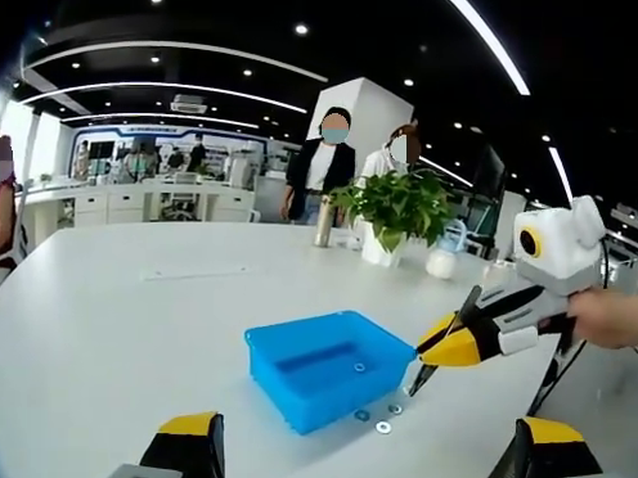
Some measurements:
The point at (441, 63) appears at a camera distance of 2.348 m.
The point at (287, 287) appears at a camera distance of 0.556 m.
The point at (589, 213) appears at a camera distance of 0.130 m.
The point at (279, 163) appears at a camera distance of 5.880 m.
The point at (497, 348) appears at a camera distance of 0.163 m.
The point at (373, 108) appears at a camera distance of 3.222 m.
